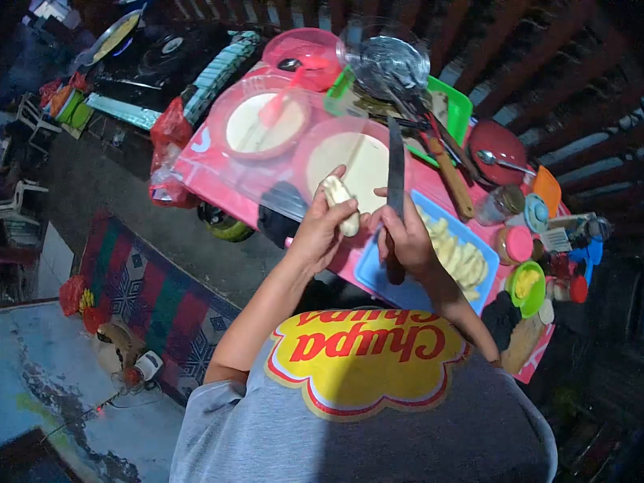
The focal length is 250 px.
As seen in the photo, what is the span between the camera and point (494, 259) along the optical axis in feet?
1.635

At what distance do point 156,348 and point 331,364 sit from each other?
5.167ft

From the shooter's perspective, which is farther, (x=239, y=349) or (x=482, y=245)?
(x=482, y=245)

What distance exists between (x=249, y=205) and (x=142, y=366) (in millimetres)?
1430

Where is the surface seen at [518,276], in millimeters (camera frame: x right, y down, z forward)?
(502, 81, 476)

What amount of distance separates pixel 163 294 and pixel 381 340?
4.858 ft

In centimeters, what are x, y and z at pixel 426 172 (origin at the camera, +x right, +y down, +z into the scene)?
(25.4, -16.7, 54.6)

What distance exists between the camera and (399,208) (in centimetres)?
29.2

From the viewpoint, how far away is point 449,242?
19.78 inches

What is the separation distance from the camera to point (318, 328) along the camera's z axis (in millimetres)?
250

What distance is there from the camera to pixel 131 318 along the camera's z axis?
125.0cm

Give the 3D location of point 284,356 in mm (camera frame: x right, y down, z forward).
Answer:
(-35, 110, 219)

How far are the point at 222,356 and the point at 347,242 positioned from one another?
0.339 metres

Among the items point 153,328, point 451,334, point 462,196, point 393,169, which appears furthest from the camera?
point 153,328

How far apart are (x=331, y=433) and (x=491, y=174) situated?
64.4 centimetres

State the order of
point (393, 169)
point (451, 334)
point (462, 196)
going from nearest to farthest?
point (451, 334) → point (393, 169) → point (462, 196)

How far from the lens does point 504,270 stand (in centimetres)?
53.5

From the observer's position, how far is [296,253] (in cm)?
30.1

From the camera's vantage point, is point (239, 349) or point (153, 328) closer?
point (239, 349)

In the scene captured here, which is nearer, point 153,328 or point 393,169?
point 393,169

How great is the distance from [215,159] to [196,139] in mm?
91

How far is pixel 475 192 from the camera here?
0.566 meters

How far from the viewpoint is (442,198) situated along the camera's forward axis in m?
0.545
